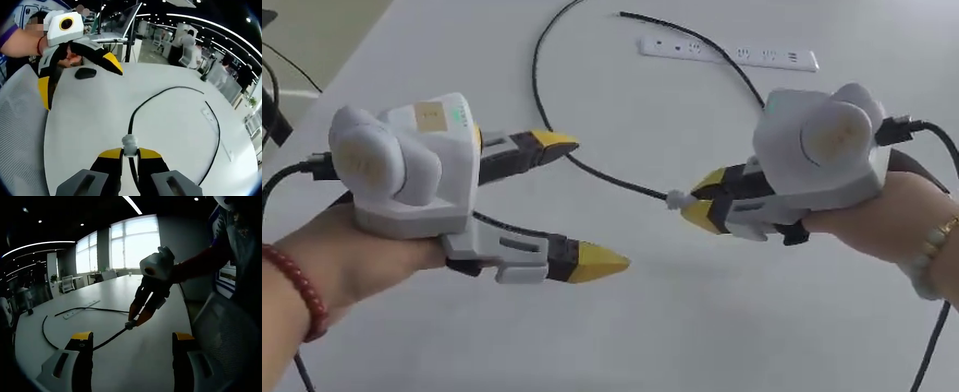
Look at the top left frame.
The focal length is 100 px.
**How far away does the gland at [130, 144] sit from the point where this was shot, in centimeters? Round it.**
11 cm.

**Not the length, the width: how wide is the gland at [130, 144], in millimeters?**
17 mm.

